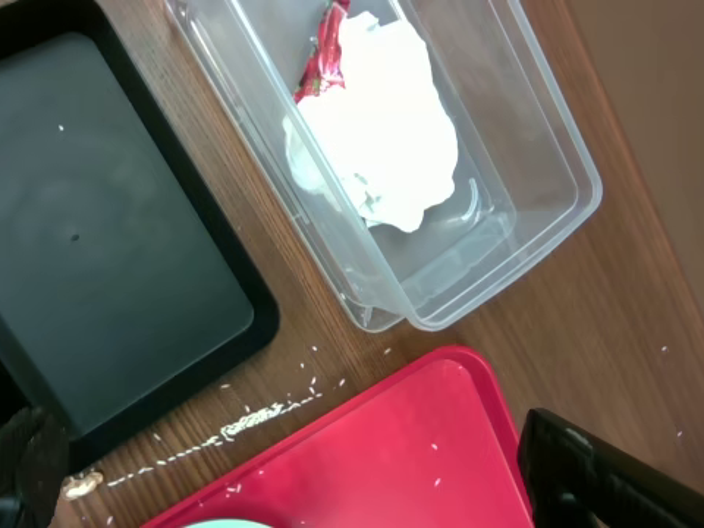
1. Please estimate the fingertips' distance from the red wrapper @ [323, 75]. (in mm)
about 321 mm
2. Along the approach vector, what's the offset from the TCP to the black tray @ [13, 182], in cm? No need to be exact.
about 24 cm
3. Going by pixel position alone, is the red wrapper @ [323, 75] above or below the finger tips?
above
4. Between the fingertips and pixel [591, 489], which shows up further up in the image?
the fingertips
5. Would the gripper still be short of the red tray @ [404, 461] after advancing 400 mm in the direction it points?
no
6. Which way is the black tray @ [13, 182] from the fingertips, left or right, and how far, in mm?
left: 189 mm
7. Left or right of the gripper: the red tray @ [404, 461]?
right
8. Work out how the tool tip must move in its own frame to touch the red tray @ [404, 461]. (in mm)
right: 96 mm / down: 257 mm / forward: 220 mm
